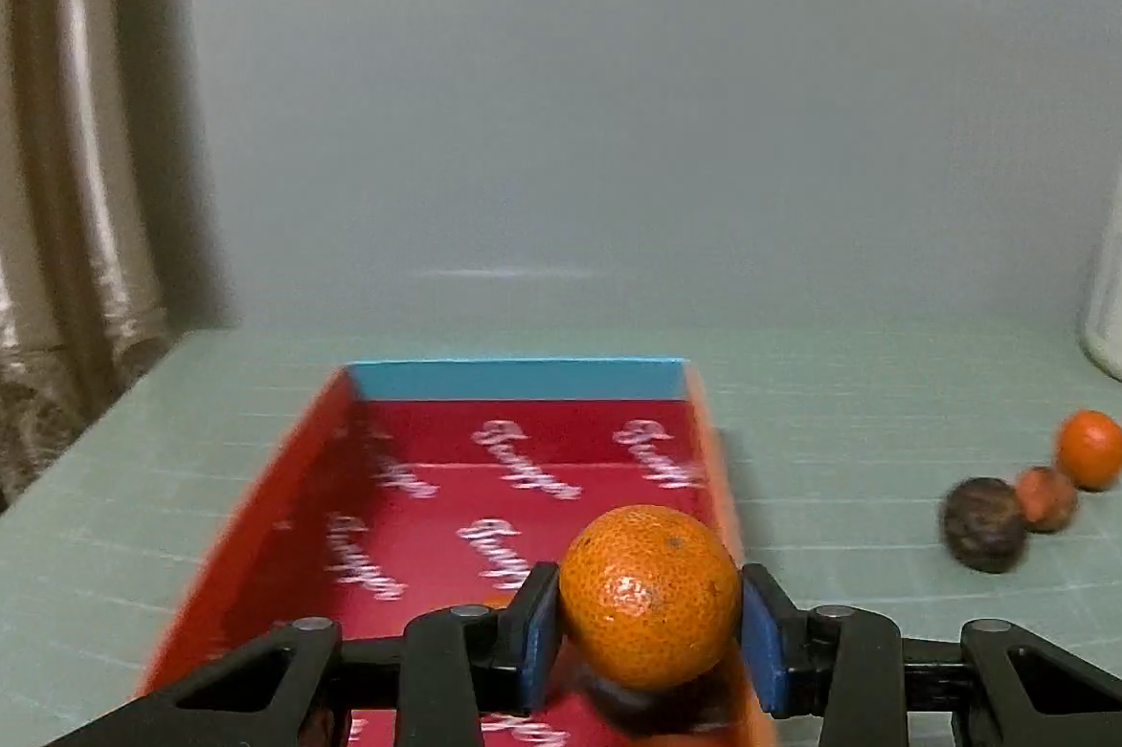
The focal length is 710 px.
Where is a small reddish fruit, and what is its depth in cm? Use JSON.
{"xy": [1047, 499], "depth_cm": 28.8}
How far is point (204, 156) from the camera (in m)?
0.494
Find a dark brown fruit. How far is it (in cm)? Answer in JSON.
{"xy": [985, 538], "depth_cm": 27.2}
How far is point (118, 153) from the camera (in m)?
0.427
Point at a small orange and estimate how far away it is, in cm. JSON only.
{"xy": [1093, 449], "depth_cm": 31.0}
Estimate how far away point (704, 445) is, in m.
0.265
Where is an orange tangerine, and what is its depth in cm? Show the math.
Pixel: (650, 595)
Edges: (560, 598), (740, 598)
Apparent size = 740 − 560 = 180 px
True size ≈ 3.4 cm
Depth = focal length × true size ÷ apparent size = 710 × 3.4 ÷ 180 = 13.4 cm
